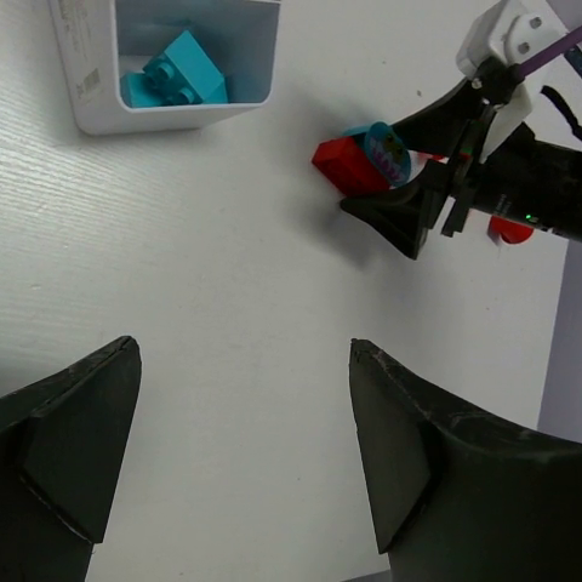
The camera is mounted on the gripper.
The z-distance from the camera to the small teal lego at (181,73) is 0.247 m.
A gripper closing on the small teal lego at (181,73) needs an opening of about 0.034 m.
